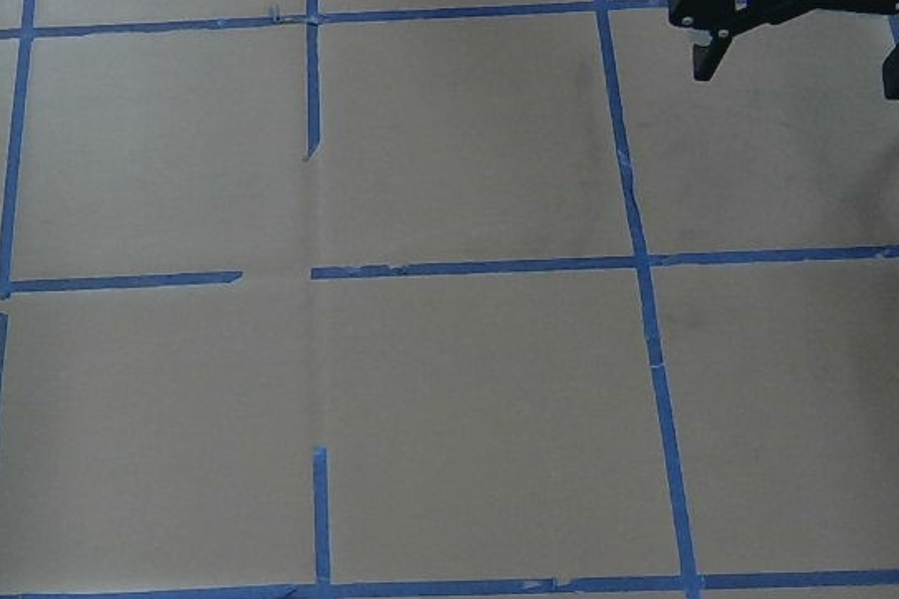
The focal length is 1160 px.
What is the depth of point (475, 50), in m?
0.958
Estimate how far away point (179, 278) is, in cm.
89.0
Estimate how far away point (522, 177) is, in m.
0.907
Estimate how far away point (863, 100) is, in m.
0.915
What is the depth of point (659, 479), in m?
0.804
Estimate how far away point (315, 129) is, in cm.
93.9
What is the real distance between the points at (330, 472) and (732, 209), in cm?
37.2
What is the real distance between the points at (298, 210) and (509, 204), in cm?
16.3
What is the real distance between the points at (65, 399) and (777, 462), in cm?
50.9
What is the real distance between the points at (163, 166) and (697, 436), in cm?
45.5
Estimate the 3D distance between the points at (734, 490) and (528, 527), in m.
0.144
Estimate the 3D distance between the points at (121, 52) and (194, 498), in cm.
39.4
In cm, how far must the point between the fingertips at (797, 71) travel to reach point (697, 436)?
32.7
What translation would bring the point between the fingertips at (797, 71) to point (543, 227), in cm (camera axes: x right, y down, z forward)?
-5.4, 5.9, 32.2
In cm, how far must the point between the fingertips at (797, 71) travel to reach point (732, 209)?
33.5
